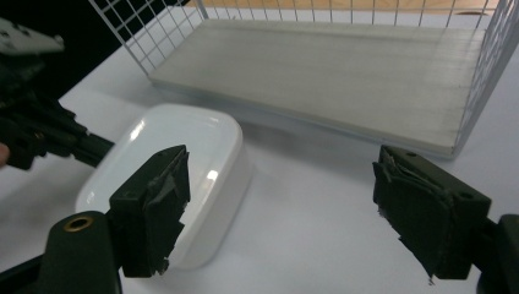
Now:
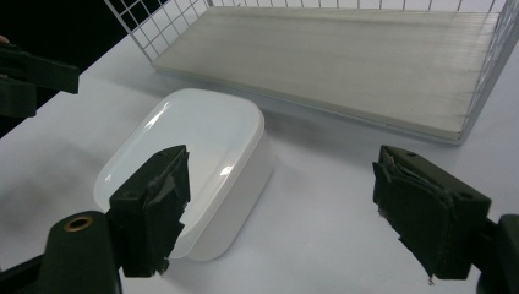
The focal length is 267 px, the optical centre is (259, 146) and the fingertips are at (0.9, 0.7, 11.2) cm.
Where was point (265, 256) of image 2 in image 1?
[251, 262]
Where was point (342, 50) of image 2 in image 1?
[336, 65]
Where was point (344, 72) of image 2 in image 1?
[339, 87]
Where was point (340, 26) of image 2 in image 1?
[335, 41]
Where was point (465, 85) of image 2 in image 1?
[456, 100]
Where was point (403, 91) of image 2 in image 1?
[397, 106]
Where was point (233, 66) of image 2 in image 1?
[229, 80]
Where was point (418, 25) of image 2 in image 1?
[409, 40]
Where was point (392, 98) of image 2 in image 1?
[386, 113]
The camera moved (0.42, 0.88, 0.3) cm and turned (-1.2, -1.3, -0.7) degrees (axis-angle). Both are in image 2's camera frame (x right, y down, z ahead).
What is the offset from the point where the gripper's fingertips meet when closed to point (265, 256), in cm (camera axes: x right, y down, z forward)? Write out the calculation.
Same point in image 1: (251, 262)
Lens distortion: small
Corrected for the turn = (251, 262) rotated by (1.2, 1.3, 0.7) degrees = (256, 255)
Parallax in x = 256 - 265 = -9 px, too small to triangulate
Estimated depth ≈ 20.2 cm
Right of the camera = (x - centre x) × depth / focal length = (265 - 259) × 20.2 / 267 = 0.5 cm
Down from the camera = (y - centre y) × depth / focal length = (256 - 146) × 20.2 / 267 = 8.3 cm
From the fingertips = (right, down, depth) - fingertips = (0.5, 8.3, 20.2) - (0.9, 0.7, 11.2) = (-0.4, 7.6, 9.0) cm
Between the fingers? no
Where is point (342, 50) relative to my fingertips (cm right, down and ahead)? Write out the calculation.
Same point in image 1: (336, 65)
Lens distortion: small
Corrected for the turn = (336, 65) rotated by (1.2, 1.3, 0.7) degrees = (344, 59)
Parallax in y = 59 - 50 = 9 px, too small to triangulate
Estimated depth ≈ 28.4 cm
Right of the camera = (x - centre x) × depth / focal length = (342 - 259) × 28.4 / 267 = 8.8 cm
Down from the camera = (y - centre y) × depth / focal length = (50 - 146) × 28.4 / 267 = -10.2 cm
From the fingertips = (right, down, depth) - fingertips = (8.8, -10.2, 28.4) - (0.9, 0.7, 11.2) = (7.9, -10.9, 17.2) cm
Between the fingers? no
